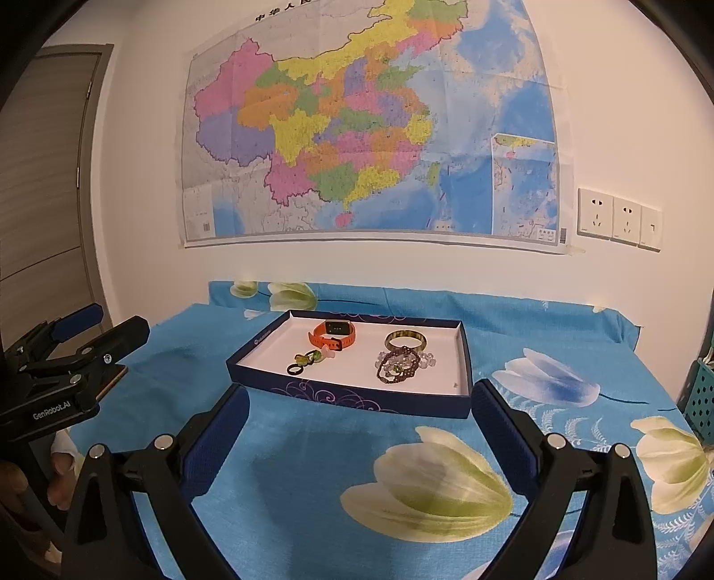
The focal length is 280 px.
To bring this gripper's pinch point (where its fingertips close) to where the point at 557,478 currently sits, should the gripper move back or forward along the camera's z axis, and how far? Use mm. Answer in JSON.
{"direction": "back", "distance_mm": 84}

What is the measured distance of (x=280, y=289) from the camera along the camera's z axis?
23.08 inches

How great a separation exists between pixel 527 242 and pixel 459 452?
1.273 ft

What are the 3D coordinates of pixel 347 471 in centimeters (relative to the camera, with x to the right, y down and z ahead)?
(-1.0, 14.2, 20.9)

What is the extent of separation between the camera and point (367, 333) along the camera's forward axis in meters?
0.446

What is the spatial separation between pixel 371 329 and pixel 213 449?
381mm

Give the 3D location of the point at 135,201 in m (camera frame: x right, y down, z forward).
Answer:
(-0.817, -0.392, 0.697)

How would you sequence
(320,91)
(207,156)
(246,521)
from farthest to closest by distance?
1. (207,156)
2. (320,91)
3. (246,521)

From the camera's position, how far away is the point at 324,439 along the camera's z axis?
9.66 inches

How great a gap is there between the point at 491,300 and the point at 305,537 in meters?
0.462

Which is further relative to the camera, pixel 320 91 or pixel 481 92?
pixel 320 91

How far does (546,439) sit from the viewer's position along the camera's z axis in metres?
0.061

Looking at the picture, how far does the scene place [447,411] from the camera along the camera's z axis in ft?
0.843

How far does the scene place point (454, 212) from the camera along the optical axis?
445 mm

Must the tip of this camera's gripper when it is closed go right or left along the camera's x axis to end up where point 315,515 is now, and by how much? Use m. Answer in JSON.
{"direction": "left", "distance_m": 0.035}

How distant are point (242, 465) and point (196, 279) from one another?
2.152ft

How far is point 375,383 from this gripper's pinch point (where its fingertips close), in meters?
0.205

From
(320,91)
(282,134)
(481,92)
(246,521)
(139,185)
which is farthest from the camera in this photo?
(139,185)

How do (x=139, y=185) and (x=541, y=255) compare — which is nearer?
(x=541, y=255)

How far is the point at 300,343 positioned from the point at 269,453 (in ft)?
0.702

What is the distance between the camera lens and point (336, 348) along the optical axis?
400 millimetres

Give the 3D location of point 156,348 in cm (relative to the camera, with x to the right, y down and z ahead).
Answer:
(-37.0, 7.3, 39.9)

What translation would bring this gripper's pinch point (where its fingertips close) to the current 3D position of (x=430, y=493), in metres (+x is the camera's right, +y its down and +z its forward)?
(0.057, 0.113, 0.051)

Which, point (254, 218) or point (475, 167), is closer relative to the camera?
point (475, 167)

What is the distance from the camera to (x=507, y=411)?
0.078 metres

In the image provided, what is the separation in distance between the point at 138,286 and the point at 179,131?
0.636 metres

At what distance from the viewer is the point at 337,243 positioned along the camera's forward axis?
53.4 cm
